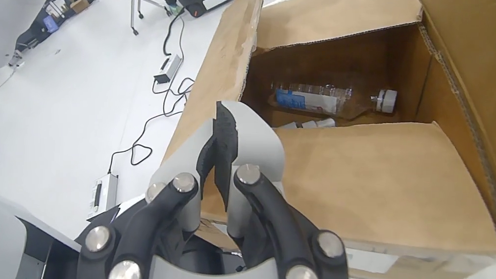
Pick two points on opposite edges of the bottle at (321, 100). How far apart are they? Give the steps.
Actual size ~ 16.2 cm
Edge pixels: (273, 97), (394, 106)
Size in the image = sqrt((394 - 273)**2 + (106 - 97)**2) = 121 px
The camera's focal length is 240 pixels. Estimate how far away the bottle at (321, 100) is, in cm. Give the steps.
Distance = focal length * actual size / size in the image = 240 * 16.2 / 121 = 32.1 cm
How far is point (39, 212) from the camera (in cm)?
158.8
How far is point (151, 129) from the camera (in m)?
1.607
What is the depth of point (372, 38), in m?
0.288
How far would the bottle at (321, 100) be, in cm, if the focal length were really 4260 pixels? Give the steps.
Distance = focal length * actual size / size in the image = 4260 * 16.2 / 121 = 570.3 cm
